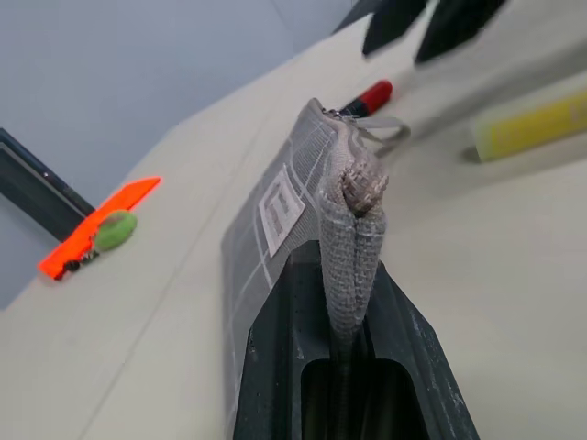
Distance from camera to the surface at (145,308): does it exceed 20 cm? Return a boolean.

true

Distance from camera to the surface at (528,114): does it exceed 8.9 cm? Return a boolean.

true

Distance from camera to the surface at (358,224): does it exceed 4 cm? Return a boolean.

true

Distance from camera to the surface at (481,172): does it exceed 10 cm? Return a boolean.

true

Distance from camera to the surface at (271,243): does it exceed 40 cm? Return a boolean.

false

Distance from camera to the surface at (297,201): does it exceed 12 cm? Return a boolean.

true

